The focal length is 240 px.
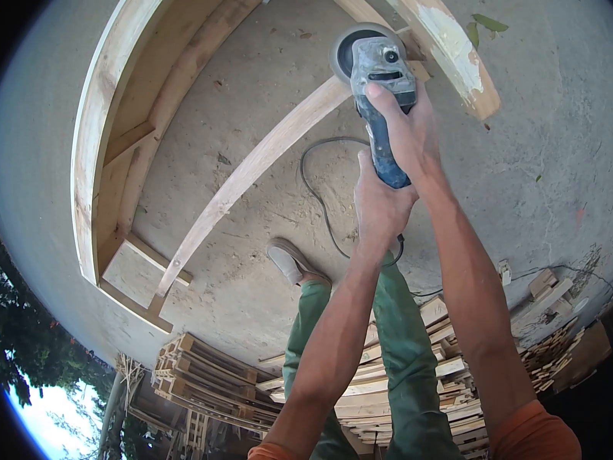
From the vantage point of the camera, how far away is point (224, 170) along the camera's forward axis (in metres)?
0.621

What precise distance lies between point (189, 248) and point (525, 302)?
1.574 metres

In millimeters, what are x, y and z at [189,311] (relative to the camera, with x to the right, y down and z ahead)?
(-707, 477, 1223)

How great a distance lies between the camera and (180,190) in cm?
66.4

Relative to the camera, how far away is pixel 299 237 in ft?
2.426

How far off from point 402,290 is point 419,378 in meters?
0.209

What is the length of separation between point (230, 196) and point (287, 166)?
194mm

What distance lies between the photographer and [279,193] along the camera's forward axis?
650mm

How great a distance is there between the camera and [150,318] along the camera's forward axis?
2.434 ft

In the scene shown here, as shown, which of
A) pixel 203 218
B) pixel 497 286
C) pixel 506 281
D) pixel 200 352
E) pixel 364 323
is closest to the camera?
pixel 497 286

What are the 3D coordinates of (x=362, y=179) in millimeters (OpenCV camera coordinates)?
(73, -67, 301)

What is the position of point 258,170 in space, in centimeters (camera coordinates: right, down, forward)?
(-8.9, -10.8, 41.9)

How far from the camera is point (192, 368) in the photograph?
129.7 cm

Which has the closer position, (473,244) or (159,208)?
(473,244)

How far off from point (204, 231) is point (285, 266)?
11.75 inches

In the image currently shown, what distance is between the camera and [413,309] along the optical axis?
43.8cm

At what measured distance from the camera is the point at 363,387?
3.324 ft

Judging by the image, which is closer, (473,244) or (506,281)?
(473,244)

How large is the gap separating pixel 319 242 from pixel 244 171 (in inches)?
15.08

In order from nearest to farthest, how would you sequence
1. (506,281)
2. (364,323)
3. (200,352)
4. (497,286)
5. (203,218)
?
(497,286)
(364,323)
(203,218)
(506,281)
(200,352)

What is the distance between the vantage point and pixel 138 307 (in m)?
0.710

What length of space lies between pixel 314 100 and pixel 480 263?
32.6cm

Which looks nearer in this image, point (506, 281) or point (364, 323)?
point (364, 323)
